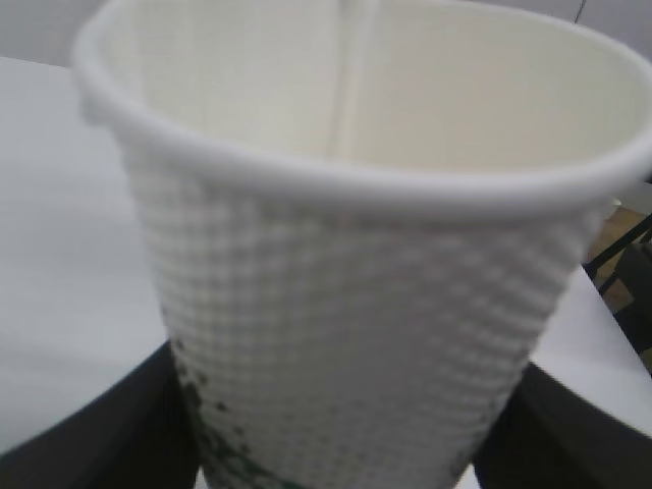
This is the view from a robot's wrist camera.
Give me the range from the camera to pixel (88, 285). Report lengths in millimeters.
281
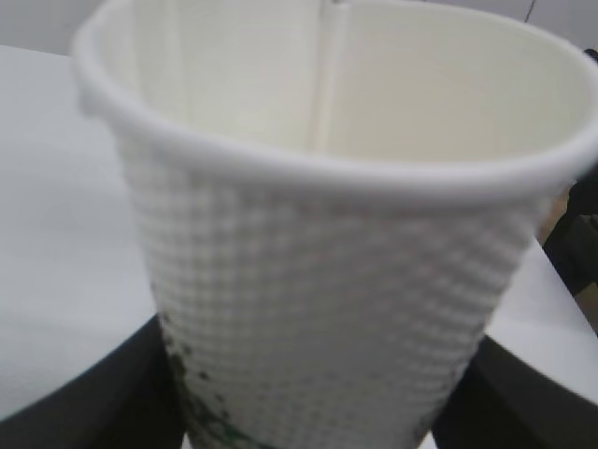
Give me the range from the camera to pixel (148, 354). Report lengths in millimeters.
75
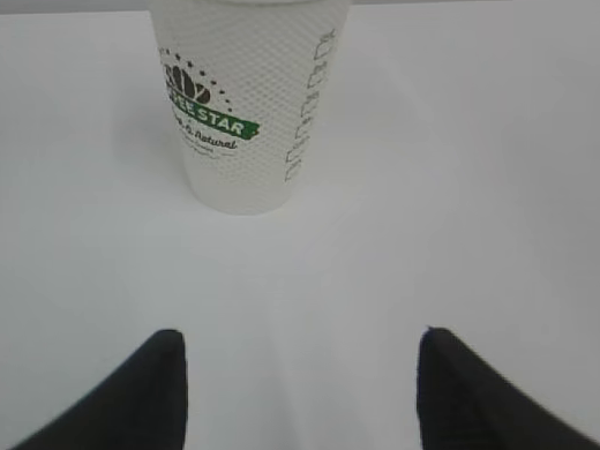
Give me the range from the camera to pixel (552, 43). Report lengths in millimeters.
446
